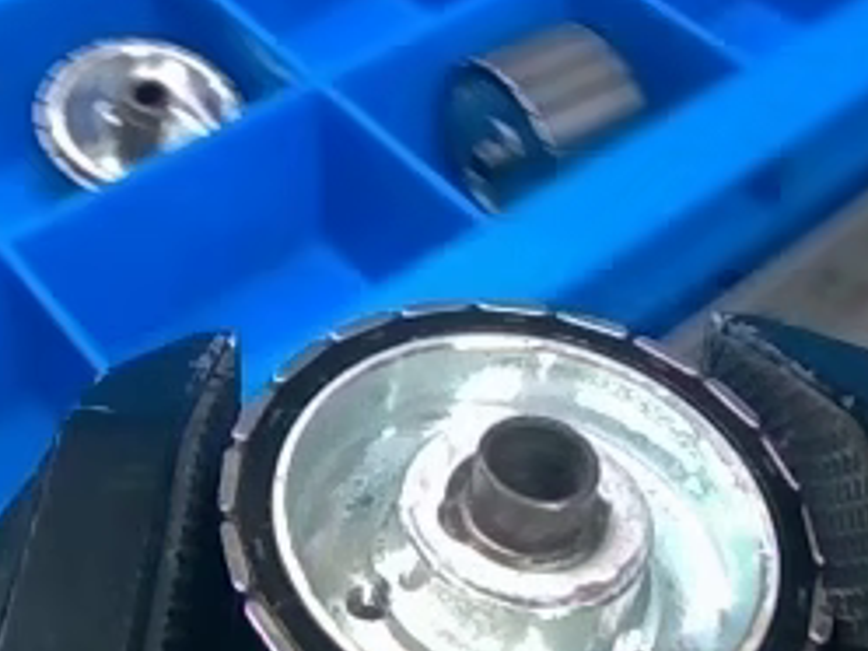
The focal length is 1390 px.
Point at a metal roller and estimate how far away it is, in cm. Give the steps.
Location: (523, 554)
Edge pixels: (247, 647), (828, 624)
Span in the image = √((828 - 247)² + (647 - 624)²) = 581 px
Actual span ≈ 3.1 cm
Distance = focal length × actual span / span in the image = 1390 × 3.1 / 581 = 7.4 cm
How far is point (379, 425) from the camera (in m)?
0.09
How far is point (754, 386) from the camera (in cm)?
9.0
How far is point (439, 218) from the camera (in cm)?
21.3
